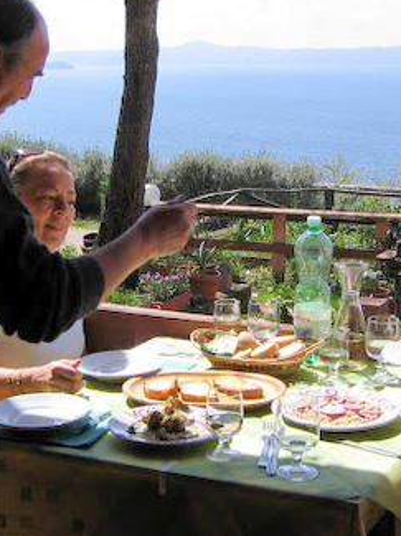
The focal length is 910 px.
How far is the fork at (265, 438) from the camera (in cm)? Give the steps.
Edges: (272, 413), (264, 469)
Physical size: about 11.4 cm
Apparent size = sqrt((272 - 264)^2 + (469 - 413)^2) = 57 px
Distance from the camera = focal length * physical size / apparent size = 910 * 11.4 / 57 = 182.0 cm
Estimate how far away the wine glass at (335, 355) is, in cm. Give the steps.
Edges: (334, 326), (334, 385)
Physical size: about 15.1 cm
Apparent size = 385 - 326 = 59 px
Distance from the camera = focal length * physical size / apparent size = 910 * 15.1 / 59 = 232.9 cm
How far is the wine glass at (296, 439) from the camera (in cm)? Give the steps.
Edges: (285, 396), (287, 481)
Physical size: about 17.2 cm
Apparent size = sqrt((287 - 285)^2 + (481 - 396)^2) = 85 px
Distance from the camera = focal length * physical size / apparent size = 910 * 17.2 / 85 = 184.1 cm
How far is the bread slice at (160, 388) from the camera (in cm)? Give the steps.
Edges: (143, 389), (176, 388)
Physical size: about 7.7 cm
Apparent size = sqrt((176 - 143)^2 + (389 - 388)^2) = 33 px
Distance from the camera = focal length * physical size / apparent size = 910 * 7.7 / 33 = 212.3 cm
